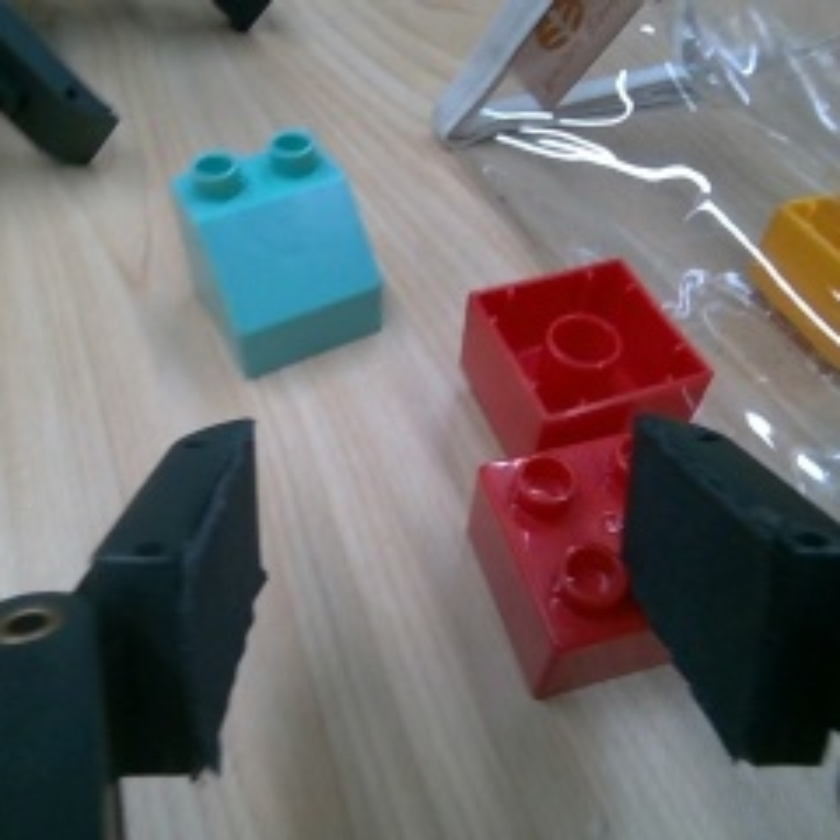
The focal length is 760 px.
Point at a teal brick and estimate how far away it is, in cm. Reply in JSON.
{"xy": [285, 271], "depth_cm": 14.6}
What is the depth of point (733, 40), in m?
0.236
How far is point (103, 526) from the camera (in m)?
0.133
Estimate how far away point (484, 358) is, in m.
0.137
